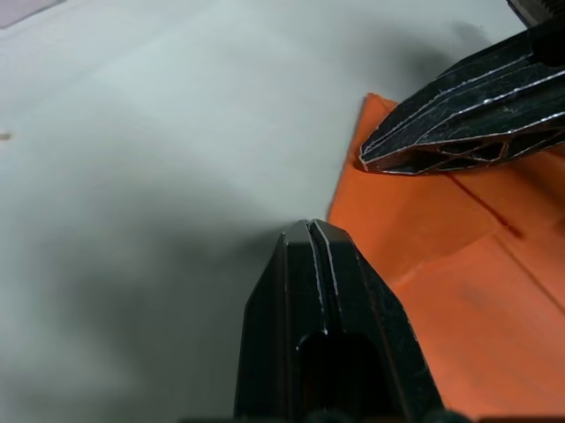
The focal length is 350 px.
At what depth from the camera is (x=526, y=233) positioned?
109 mm

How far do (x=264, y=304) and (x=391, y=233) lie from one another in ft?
0.185

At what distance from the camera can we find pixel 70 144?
0.369 ft

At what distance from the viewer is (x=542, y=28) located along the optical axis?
94 millimetres

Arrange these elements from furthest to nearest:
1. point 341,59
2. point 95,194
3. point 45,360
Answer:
1. point 341,59
2. point 95,194
3. point 45,360

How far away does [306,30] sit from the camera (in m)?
0.153

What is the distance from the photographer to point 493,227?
4.28 inches

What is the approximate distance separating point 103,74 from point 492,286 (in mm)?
151

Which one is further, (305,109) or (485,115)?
(305,109)

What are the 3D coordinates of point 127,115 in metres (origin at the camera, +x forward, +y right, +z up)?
(0.121, -0.054, 0.034)

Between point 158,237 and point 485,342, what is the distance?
9.6 cm

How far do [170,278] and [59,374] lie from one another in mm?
33

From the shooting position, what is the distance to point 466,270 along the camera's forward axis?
0.329ft

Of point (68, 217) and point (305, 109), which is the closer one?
point (68, 217)

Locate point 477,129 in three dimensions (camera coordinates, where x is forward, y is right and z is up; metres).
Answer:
(0.096, 0.054, 0.023)

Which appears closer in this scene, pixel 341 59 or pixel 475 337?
pixel 475 337

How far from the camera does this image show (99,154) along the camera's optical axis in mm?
111

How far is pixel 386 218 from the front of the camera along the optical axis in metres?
0.109

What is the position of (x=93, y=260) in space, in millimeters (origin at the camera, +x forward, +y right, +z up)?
(94, -52, -14)

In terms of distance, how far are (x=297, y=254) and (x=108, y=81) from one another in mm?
106

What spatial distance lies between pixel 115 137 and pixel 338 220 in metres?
0.078

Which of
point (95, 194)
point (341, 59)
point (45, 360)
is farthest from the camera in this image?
point (341, 59)

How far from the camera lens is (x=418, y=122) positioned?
0.101 metres
